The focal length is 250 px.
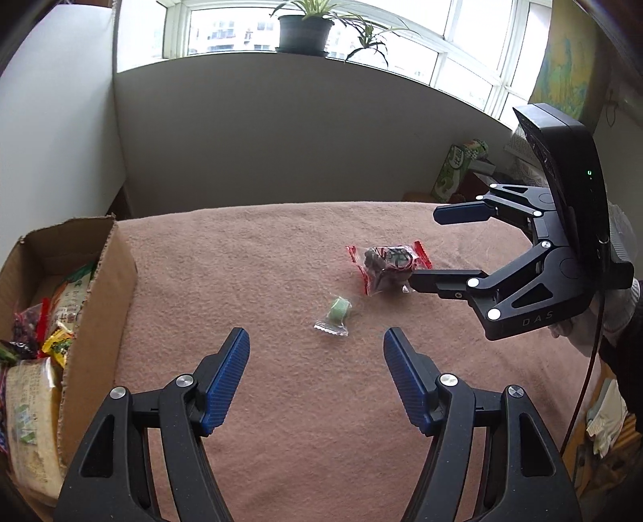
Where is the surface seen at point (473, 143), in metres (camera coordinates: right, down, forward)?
(0.596, -0.471, 0.716)

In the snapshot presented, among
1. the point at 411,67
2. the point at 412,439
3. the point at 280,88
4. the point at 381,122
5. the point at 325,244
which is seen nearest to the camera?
the point at 412,439

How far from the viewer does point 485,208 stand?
0.173 metres

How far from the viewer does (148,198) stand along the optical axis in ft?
1.990

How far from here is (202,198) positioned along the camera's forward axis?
675 mm

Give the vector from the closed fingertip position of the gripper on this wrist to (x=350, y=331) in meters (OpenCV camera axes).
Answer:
(0.027, 0.017, 0.060)

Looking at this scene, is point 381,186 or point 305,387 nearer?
point 305,387

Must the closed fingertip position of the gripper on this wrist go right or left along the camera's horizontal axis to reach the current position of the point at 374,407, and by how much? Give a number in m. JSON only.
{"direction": "right", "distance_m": 0.040}

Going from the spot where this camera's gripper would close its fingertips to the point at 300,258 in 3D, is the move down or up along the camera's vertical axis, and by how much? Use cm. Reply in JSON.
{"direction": "up", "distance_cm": 4.2}

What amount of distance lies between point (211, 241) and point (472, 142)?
0.965 meters

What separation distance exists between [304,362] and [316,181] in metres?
0.685

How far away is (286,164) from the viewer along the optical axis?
68.6cm

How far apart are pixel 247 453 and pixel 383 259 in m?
0.185

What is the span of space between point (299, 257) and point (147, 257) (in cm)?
15.4

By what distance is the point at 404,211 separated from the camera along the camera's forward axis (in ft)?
1.062

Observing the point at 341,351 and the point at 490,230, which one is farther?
the point at 490,230

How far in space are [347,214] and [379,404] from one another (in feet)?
0.706

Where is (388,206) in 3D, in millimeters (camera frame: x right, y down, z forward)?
(98, -83, 325)

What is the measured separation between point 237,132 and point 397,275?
582mm

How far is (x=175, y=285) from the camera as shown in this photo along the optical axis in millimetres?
188

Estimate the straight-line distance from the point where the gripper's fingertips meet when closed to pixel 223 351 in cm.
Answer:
5.3

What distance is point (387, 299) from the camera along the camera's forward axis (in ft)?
0.712

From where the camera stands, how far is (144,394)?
0.065 m

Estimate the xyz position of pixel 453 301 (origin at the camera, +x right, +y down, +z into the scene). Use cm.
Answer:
(14.3, 3.7, 22.9)

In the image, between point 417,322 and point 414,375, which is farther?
point 417,322

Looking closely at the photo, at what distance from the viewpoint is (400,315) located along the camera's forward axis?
20.8 centimetres

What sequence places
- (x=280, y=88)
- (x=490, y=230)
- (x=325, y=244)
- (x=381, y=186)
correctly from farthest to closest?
(x=381, y=186)
(x=280, y=88)
(x=490, y=230)
(x=325, y=244)
